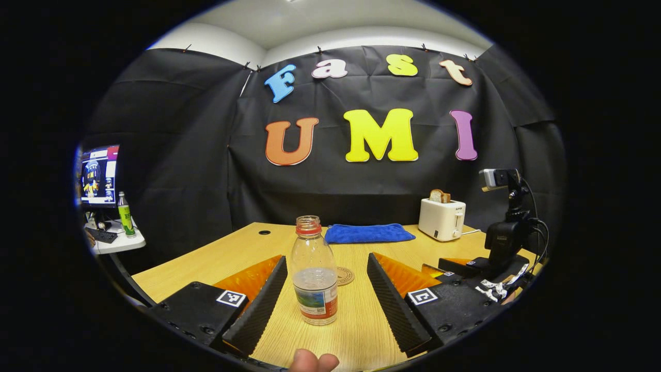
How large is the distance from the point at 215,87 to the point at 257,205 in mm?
913

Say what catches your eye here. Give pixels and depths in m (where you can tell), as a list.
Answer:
- green bottle [125,214]
- monitor [98,175]
- uncapped clear water bottle [314,274]
- round coaster [344,276]: 0.337 m

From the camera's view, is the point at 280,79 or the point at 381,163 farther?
the point at 280,79

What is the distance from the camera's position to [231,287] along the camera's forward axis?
7.7 centimetres

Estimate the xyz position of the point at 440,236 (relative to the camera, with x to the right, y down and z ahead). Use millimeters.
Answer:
(385, 181, 458)

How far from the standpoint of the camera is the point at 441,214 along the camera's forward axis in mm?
467

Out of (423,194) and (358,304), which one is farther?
(423,194)

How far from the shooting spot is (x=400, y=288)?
8.3cm

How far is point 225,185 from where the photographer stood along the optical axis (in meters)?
0.813

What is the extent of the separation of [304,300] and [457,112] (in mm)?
1075

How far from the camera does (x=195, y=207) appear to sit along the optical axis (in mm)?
648

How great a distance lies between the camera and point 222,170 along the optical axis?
797 mm

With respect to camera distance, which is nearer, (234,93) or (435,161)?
(435,161)

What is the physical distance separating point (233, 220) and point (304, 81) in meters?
1.044

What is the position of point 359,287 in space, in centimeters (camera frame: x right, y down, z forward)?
(6.4, 23.5, 29.3)

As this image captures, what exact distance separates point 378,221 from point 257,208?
63.4 cm

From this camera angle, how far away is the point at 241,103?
33.39 inches

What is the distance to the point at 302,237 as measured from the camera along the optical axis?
0.184 metres
